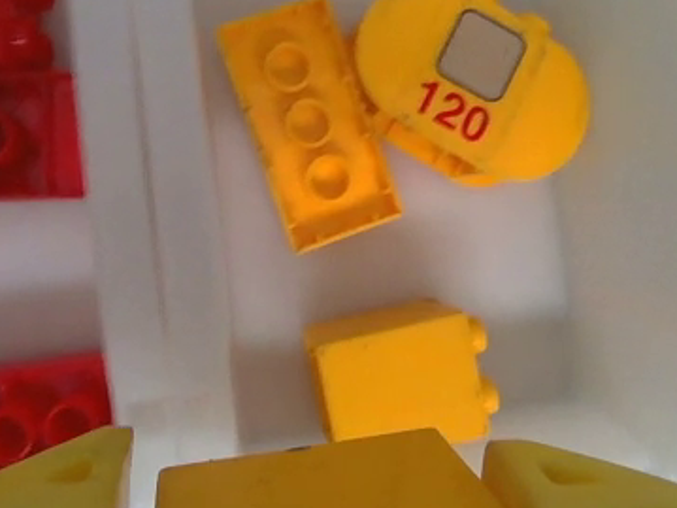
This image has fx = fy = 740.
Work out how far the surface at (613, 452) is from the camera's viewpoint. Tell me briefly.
The camera is 187 mm from the surface at (613, 452).
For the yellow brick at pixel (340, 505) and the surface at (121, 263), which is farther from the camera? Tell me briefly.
The surface at (121, 263), it's more distant.
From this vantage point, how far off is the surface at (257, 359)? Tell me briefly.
That's 211 mm.
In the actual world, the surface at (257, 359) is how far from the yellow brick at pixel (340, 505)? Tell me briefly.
About 134 mm.
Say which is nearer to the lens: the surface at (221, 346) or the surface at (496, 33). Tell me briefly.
The surface at (221, 346), by the look of it.
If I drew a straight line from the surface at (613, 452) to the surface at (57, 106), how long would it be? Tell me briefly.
Just about 161 mm.
